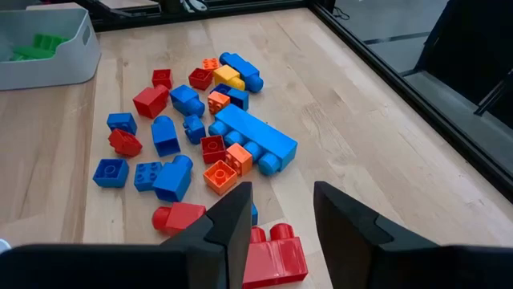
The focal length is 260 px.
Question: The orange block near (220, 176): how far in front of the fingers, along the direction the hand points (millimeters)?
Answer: 217

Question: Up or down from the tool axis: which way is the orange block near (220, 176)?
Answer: down

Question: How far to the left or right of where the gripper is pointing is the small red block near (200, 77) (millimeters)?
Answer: left 115

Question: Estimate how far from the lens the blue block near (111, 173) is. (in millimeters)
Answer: 334

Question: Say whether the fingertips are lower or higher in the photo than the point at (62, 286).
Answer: higher

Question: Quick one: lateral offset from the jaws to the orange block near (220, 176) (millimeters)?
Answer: left 62

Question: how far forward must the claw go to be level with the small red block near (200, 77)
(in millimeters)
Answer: 388

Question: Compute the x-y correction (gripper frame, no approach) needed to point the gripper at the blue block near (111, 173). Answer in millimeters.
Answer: left 201, down 96

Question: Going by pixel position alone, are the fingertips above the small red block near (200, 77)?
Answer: no

